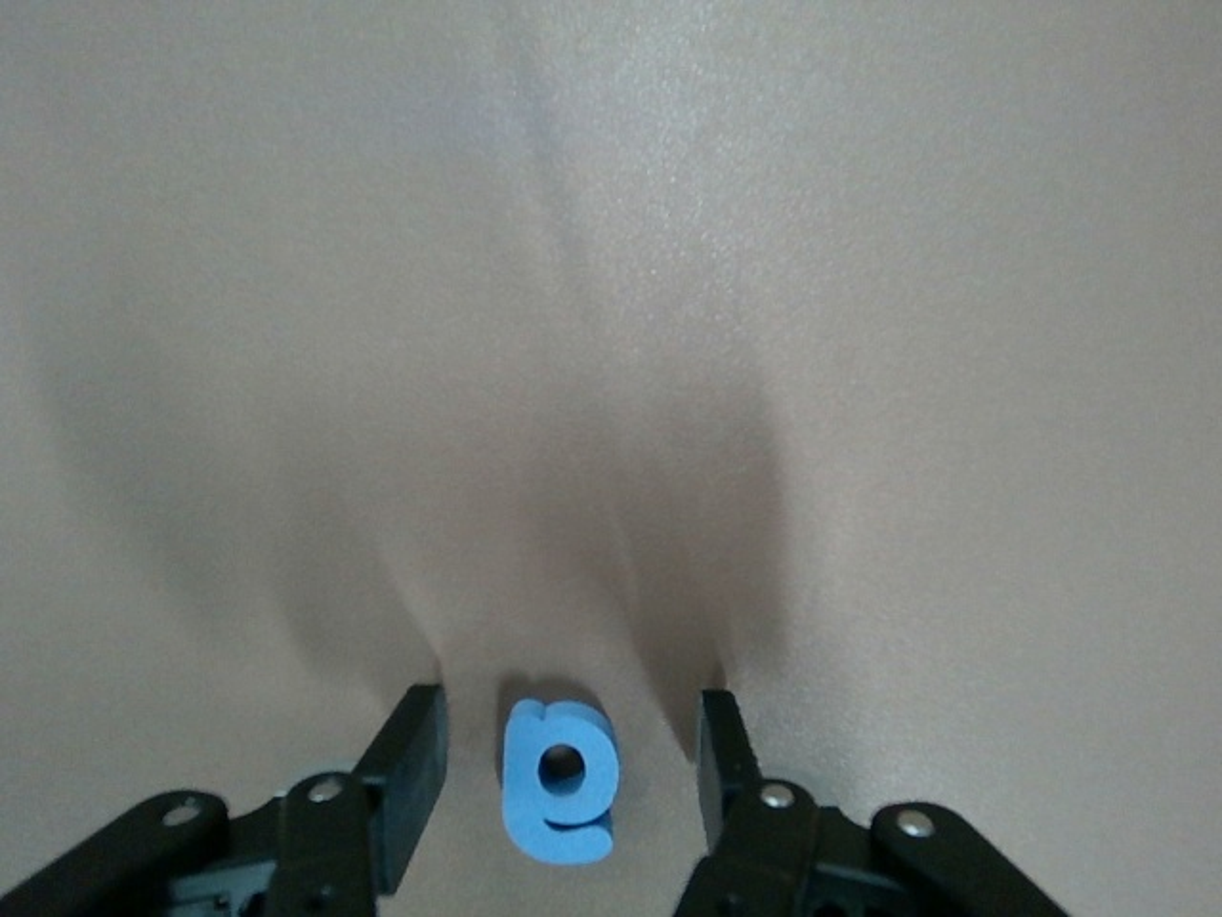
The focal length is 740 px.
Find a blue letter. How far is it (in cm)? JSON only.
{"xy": [558, 812], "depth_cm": 15.2}
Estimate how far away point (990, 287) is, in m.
0.144
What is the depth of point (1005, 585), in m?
0.152
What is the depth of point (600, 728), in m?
0.151
